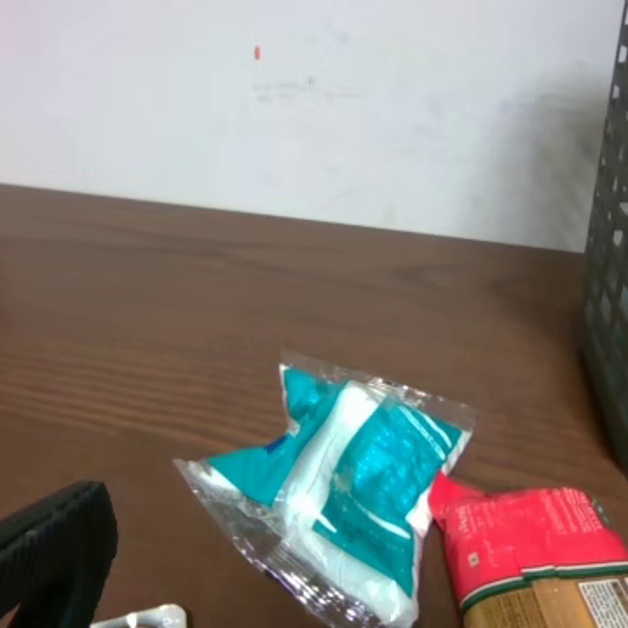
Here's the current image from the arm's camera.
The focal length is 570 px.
- From the wrist camera, does the red pack seen at (545, 550) show up left or right of the gripper?
- right
- Check whether the blue pack seen at (342, 480) sits less than 10 centimeters away from the jaw tips. (Y/N)
- N
- Forward gap along the tool axis between gripper tips and the red pack seen at (545, 550), in cm? Roughly is fine.
- 10 centimeters
- in gripper frame, up/down to the red pack seen at (545, 550), in cm? Roughly is fine.
- 13 centimeters down
